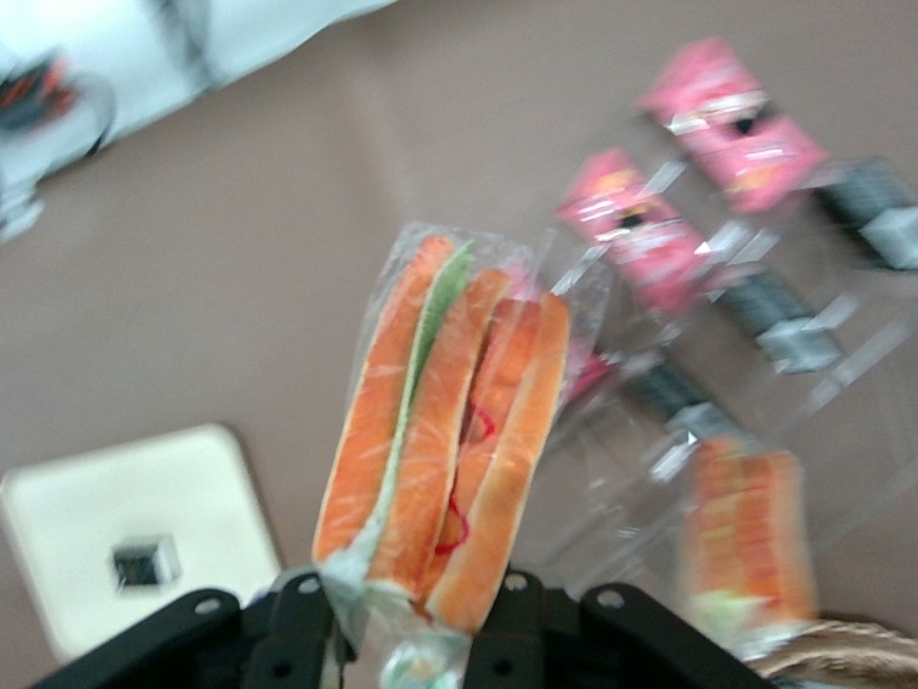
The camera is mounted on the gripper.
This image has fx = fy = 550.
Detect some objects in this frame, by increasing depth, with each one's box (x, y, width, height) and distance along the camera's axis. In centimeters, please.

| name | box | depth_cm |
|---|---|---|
| black wrapped snack | [815, 158, 103, 112] | 31.9 |
| black wrapped snack | [716, 264, 125, 109] | 34.1 |
| black wrapped snack | [625, 356, 118, 82] | 36.5 |
| pink snack packet | [638, 39, 188, 175] | 39.7 |
| pink snack packet | [557, 149, 156, 168] | 42.4 |
| brown wicker basket | [750, 620, 168, 69] | 44.3 |
| small black cube | [112, 537, 66, 53] | 65.7 |
| white square plate | [0, 425, 280, 235] | 71.0 |

